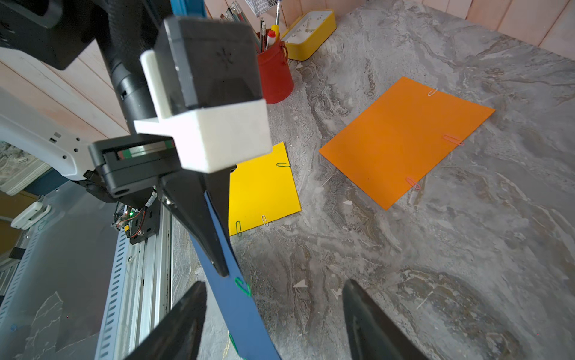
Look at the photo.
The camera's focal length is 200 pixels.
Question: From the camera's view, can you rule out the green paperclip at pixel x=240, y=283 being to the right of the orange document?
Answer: yes

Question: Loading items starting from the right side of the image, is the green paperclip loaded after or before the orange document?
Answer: after

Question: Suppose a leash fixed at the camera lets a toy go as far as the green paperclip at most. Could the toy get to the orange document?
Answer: no

